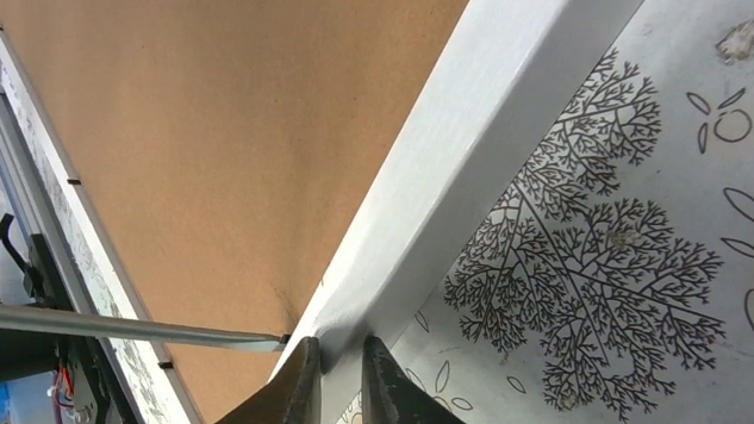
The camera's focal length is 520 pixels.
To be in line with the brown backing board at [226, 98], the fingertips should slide 39mm to the left.
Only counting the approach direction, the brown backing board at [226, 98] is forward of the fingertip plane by 77mm.
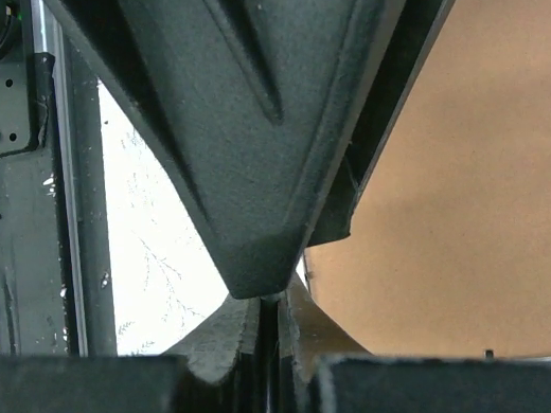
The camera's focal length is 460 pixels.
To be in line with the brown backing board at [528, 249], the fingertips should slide 135mm to the right.
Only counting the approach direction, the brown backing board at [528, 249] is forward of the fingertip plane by 59mm.
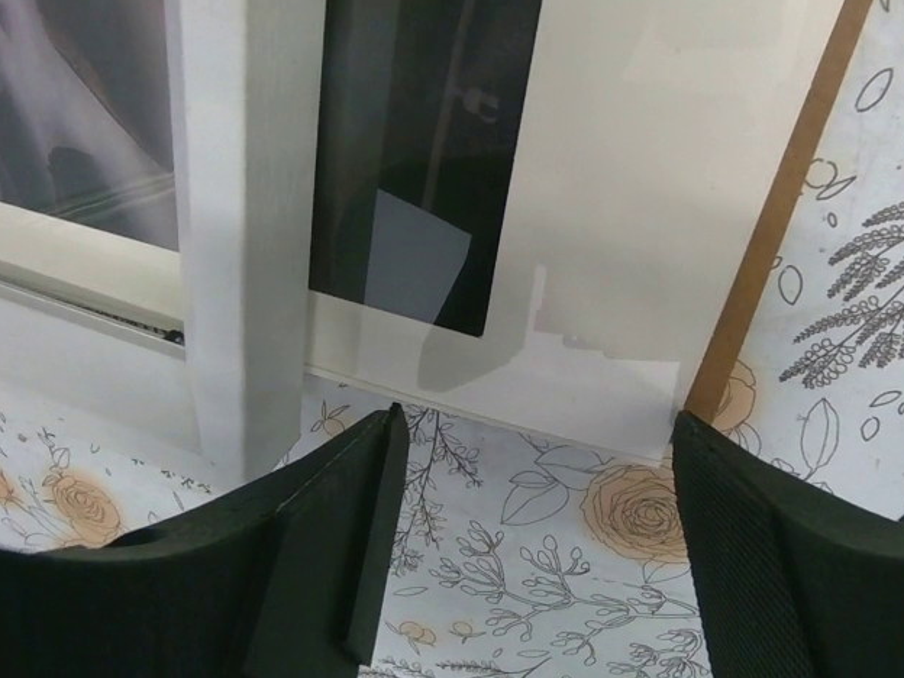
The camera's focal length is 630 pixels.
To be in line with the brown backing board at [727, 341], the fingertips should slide 43mm to the right.
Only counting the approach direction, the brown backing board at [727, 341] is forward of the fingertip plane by 8mm.
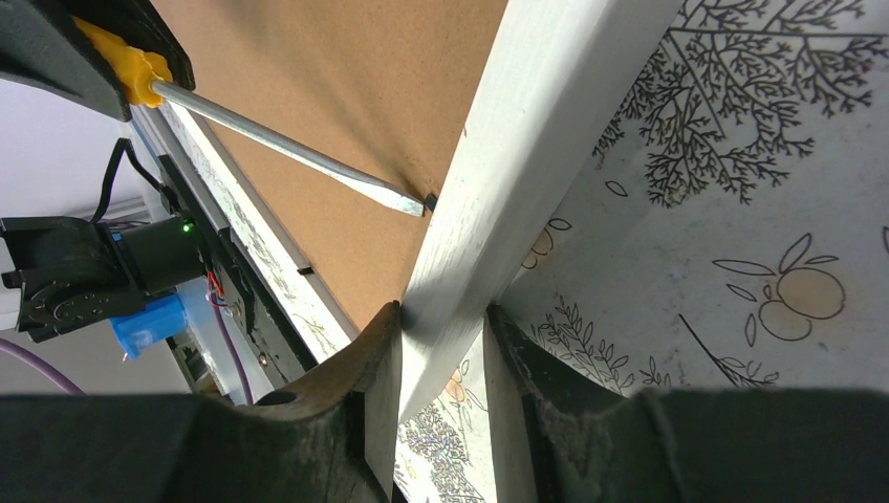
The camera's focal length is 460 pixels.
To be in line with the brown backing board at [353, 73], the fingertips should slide 25mm to the left.
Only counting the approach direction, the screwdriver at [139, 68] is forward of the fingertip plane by 46mm.
